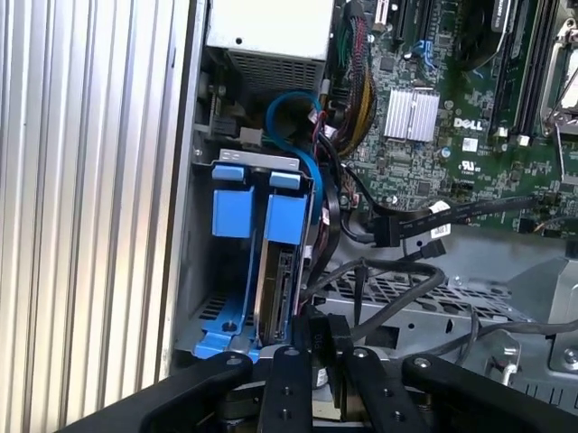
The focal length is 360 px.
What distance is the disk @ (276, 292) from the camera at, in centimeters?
21.0 cm

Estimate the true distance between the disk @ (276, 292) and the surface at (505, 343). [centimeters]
13.9 cm

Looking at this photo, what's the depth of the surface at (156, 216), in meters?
0.358 m

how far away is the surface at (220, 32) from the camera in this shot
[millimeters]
180 mm

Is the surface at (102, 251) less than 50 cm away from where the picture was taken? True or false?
True

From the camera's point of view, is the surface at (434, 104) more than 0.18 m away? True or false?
True

